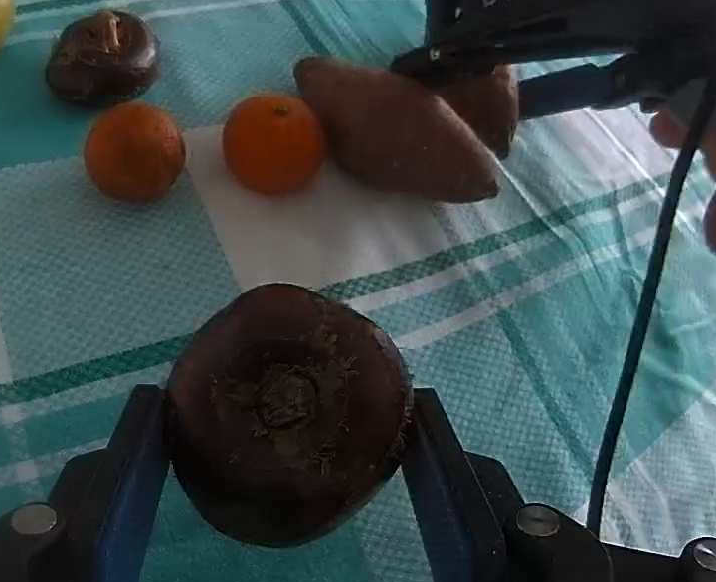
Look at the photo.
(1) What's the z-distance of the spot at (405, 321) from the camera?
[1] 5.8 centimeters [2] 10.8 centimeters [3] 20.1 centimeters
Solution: 3
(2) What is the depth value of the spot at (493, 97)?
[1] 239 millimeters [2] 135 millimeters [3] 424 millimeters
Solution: 1
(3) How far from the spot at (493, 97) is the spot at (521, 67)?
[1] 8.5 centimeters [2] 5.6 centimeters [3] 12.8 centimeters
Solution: 1
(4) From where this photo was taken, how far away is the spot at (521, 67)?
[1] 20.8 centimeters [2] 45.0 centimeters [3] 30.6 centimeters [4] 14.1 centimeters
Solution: 3
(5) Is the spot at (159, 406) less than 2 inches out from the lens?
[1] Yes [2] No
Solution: 2
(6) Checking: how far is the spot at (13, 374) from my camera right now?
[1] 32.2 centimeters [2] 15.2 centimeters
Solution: 2
